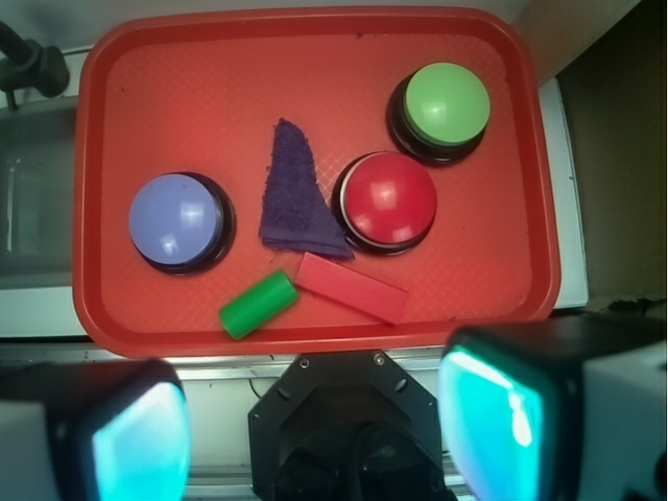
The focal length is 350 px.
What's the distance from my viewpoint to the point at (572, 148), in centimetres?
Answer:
31.7 centimetres
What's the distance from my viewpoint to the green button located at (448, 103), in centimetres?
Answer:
27.4 centimetres
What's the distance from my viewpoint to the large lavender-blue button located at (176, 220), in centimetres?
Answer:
25.0 centimetres
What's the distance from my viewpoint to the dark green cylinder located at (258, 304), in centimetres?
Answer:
26.9 centimetres
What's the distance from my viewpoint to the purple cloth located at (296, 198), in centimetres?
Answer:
28.8 centimetres
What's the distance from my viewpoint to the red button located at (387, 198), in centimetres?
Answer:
25.8 centimetres
